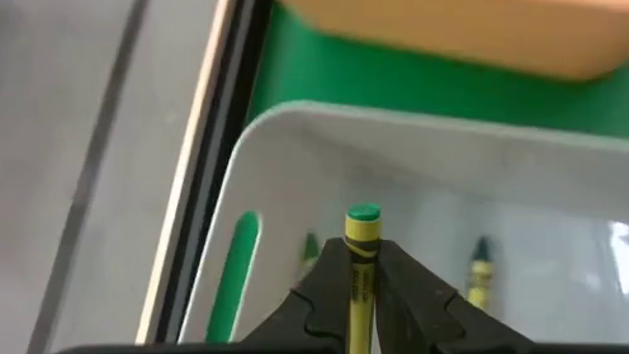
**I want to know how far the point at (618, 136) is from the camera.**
18.0 centimeters

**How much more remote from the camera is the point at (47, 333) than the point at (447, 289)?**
129.1 centimeters

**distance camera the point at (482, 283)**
17.6 centimeters

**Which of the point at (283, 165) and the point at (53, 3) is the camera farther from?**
the point at (53, 3)

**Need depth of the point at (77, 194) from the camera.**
146.3 centimeters

